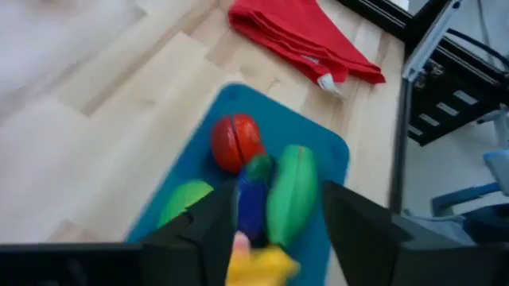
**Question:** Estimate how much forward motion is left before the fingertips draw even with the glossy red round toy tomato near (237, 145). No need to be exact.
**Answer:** 0.11 m

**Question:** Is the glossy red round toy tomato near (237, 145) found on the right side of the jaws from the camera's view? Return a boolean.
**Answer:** false

